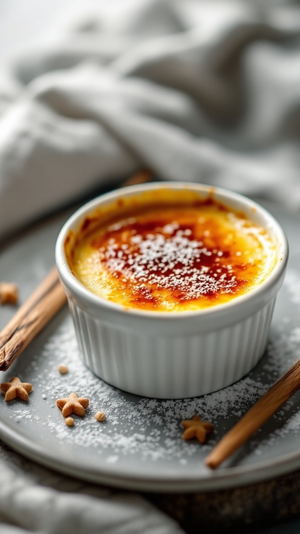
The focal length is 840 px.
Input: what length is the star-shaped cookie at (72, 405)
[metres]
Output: approx. 0.012 m
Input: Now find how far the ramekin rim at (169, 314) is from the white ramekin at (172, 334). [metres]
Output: approx. 0.008 m
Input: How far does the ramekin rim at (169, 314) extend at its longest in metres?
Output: approx. 0.089 m
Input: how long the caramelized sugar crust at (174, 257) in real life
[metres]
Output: approx. 0.085 m
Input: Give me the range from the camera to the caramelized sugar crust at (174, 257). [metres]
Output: approx. 0.348 m
